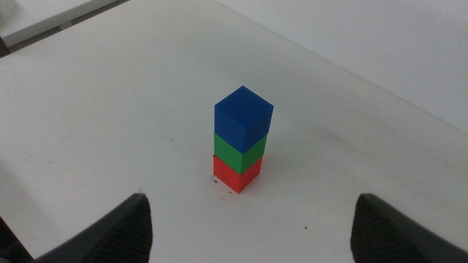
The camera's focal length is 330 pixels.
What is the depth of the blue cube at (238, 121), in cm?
40.1
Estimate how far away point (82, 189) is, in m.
0.475
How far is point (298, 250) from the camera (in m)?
0.438
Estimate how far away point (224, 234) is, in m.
0.445
